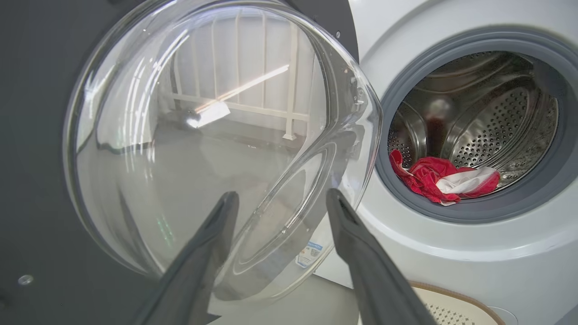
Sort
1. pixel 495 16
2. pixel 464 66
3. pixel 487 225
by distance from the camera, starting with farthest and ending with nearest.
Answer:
1. pixel 464 66
2. pixel 487 225
3. pixel 495 16

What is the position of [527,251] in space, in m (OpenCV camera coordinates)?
(0.420, 0.162, 0.361)

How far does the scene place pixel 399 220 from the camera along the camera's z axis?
44.4 cm

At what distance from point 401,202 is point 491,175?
0.175 m

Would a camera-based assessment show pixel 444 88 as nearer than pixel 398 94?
No

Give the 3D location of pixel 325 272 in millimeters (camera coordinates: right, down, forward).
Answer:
(98, 291, 559)

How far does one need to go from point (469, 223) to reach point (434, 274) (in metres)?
0.131

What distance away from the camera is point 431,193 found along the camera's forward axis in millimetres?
439

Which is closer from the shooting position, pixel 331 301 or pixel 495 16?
pixel 495 16

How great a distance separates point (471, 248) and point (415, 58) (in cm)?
37.0

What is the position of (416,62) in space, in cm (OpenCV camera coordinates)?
(20.0, -14.8, 33.6)

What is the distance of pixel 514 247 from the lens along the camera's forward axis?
0.375m

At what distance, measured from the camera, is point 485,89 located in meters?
0.532

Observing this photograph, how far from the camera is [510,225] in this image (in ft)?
1.212

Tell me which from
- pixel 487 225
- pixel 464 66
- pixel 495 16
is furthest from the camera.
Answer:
pixel 464 66

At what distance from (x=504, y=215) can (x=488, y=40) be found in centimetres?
28.9

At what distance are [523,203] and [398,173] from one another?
201 millimetres

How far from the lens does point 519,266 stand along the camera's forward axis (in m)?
0.370

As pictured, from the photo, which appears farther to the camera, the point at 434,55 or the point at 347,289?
the point at 347,289

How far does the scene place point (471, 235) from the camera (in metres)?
0.402

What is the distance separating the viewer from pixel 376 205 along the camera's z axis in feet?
1.472

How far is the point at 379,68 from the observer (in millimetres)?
359

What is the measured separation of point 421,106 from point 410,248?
0.403 metres
